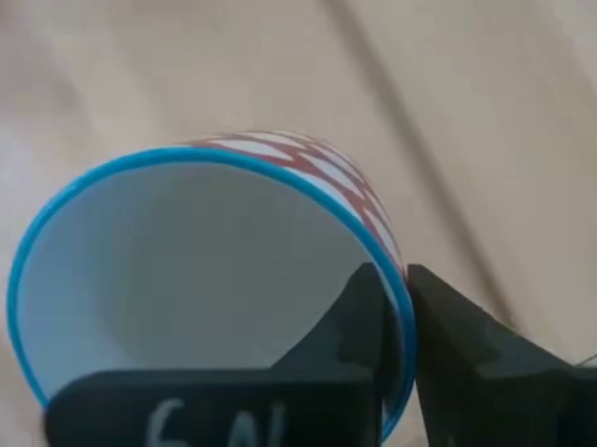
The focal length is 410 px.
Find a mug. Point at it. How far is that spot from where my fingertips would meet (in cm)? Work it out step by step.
Where the fingertips would meet: at (393, 291), depth ≈ 10.9 cm
Mug: at (209, 283), depth ≈ 12.1 cm
Forward = object depth - fingertip depth = 12.1 - 10.9 = 1.2 cm
Right of the fingertips ≈ -5.4 cm
Down from the fingertips ≈ 0.0 cm
Total distance = √(forward² + right² + down²) = √(1.2² + (-5.4)² + 0.0²) = 5.5 cm
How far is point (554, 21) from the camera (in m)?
0.283
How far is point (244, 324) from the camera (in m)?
0.125
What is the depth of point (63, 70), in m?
0.291
